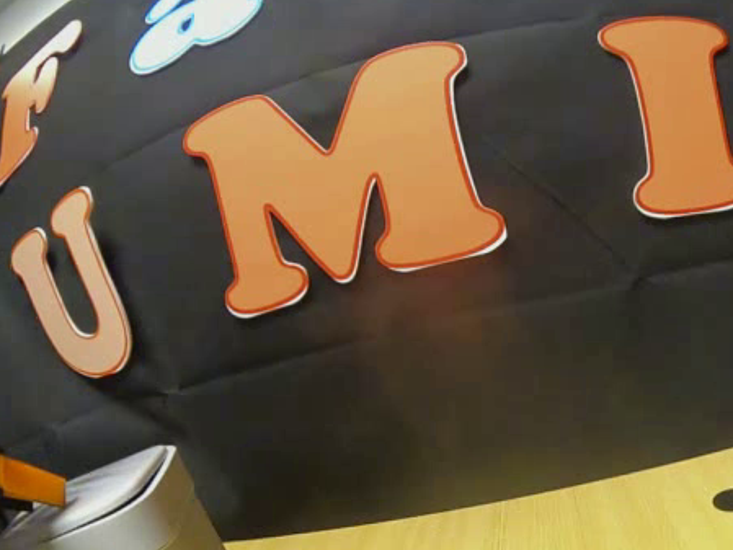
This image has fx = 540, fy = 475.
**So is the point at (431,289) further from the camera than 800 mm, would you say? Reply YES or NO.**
NO.

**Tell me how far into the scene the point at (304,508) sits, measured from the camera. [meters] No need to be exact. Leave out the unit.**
0.70

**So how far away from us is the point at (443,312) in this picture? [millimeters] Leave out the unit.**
619

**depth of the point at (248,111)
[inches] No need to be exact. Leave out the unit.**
26

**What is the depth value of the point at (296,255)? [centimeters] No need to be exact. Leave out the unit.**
65

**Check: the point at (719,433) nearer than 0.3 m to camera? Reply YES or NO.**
NO.

